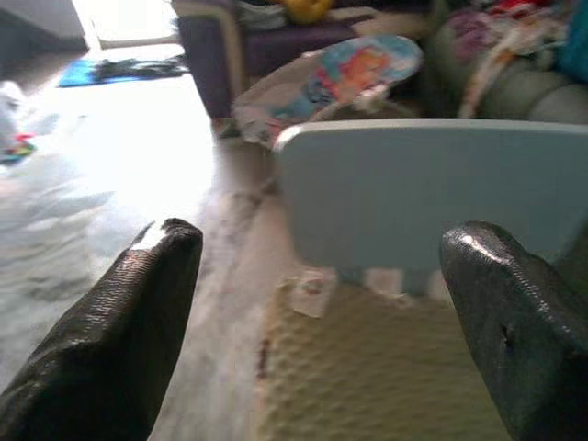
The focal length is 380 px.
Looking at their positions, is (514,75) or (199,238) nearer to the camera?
(199,238)

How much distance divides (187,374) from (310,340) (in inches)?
21.28

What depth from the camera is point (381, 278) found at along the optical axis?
0.524m

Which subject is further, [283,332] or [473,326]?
[283,332]

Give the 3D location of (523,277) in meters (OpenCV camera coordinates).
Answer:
(0.042, 0.011, 0.069)

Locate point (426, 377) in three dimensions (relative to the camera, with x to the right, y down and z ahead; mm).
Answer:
(151, 183, 431)

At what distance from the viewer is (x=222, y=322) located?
0.965 m

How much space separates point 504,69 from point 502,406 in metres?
1.232

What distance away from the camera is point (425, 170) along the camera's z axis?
420 mm

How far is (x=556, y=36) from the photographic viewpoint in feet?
3.210

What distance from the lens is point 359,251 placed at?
1.596ft

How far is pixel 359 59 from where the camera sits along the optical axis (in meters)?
1.421

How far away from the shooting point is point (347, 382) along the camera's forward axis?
16.72 inches

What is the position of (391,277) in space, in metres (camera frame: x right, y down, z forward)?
(0.134, 0.081, 0.523)

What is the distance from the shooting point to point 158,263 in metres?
0.076

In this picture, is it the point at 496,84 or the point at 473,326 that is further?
the point at 496,84

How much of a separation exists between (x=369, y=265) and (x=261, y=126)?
2.867 feet

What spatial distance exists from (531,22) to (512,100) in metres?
0.244

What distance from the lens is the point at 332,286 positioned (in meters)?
0.502

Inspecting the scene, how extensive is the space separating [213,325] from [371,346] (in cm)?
60.1

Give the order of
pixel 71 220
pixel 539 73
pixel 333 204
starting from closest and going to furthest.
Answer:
1. pixel 333 204
2. pixel 539 73
3. pixel 71 220

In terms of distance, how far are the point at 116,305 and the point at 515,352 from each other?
7.1 centimetres

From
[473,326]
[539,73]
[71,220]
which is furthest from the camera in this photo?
[71,220]
